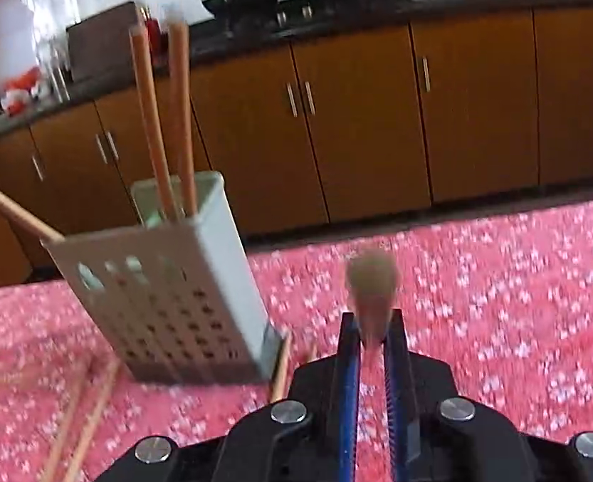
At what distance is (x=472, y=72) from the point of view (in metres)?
1.246

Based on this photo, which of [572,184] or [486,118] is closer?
[486,118]

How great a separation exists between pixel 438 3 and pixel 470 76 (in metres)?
0.269

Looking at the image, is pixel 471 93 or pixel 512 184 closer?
pixel 471 93

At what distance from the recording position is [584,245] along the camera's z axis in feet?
1.096

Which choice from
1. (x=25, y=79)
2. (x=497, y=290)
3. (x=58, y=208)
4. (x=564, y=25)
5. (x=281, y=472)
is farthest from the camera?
(x=25, y=79)

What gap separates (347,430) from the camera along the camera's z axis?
75mm

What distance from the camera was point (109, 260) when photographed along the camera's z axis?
262mm

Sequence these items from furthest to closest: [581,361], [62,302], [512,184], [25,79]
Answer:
1. [25,79]
2. [512,184]
3. [62,302]
4. [581,361]

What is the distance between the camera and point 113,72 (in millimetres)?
1653

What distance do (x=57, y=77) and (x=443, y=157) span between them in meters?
1.860

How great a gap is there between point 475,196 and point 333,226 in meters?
0.548

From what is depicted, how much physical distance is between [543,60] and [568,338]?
1.288 metres

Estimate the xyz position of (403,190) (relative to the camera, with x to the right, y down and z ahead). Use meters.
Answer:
(0.374, -0.178, 1.511)

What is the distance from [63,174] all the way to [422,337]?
5.634 feet

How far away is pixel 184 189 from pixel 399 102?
4.095ft

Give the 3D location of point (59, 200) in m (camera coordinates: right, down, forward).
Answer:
(-1.028, -0.155, 1.688)

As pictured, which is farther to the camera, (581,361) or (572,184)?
(572,184)

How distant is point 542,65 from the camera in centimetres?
119.3

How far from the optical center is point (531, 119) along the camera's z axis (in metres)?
1.304

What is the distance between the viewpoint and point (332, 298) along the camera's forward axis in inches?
14.58

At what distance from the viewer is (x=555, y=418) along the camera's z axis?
213mm

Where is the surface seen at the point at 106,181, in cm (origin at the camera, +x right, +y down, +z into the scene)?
(-75.7, -22.1, 161.1)
